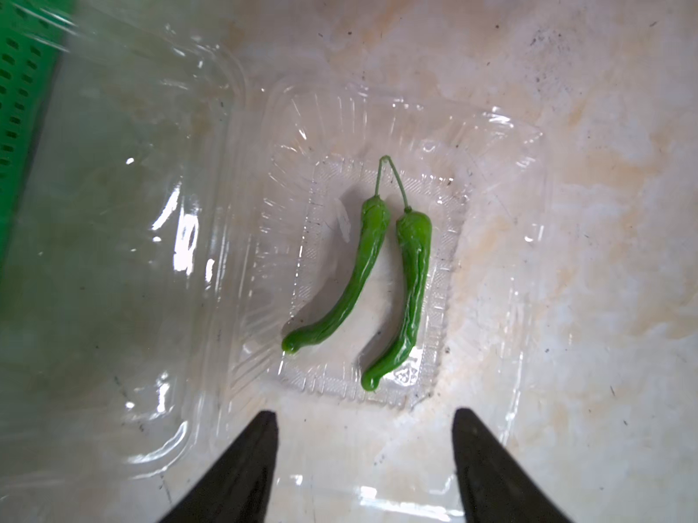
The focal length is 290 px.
A string stretched from pixel (658, 165) to the counter at (641, 226) would measure 4 centimeters.
The estimated depth of pixel (262, 21) from the camera is 18 centimeters.
Pixel (404, 431) appears at a camera distance of 19 centimeters.
Pixel (15, 498) and pixel (685, 316) sit about 43 centimeters from each other.
